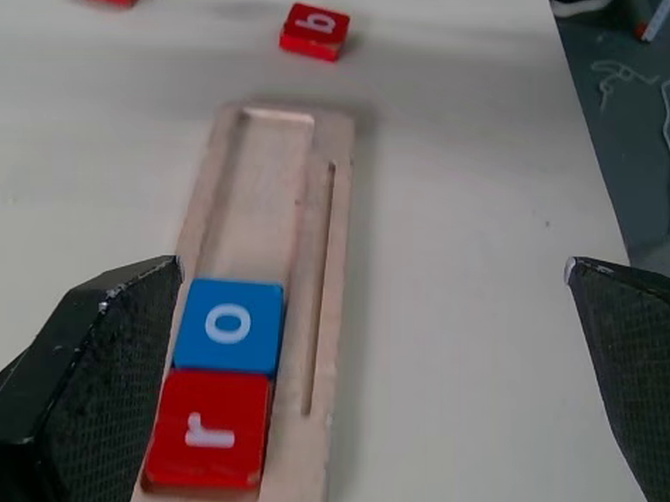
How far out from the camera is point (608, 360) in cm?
8.9

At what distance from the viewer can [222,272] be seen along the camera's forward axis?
7.58 inches

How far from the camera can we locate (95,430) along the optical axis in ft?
0.22

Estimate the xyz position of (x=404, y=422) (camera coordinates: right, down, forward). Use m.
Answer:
(0.021, 0.052, 0.173)

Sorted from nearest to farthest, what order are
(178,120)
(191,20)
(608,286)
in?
(608,286), (178,120), (191,20)

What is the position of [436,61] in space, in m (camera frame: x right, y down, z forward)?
(0.052, -0.097, 0.283)

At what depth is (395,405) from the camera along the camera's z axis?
0.17m

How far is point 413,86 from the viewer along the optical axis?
26.8 centimetres

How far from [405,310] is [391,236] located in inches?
1.27

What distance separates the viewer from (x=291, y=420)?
0.16 meters

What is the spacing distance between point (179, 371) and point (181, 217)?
66 mm

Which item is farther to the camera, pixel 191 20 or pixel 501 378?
pixel 191 20

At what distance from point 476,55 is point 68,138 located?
0.20 m

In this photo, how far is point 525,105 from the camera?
0.27 metres

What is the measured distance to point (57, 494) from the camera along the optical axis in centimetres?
6.1

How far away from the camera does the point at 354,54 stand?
0.915 feet

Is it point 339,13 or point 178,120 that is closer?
point 178,120

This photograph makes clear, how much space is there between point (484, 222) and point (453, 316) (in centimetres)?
4.7

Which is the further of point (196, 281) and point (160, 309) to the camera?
point (196, 281)

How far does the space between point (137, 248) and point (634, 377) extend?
163mm

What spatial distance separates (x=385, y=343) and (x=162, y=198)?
0.329ft

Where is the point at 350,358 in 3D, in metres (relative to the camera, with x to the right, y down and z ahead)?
(0.005, 0.035, 0.183)

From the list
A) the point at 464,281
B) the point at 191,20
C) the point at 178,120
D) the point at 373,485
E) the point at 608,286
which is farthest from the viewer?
the point at 191,20
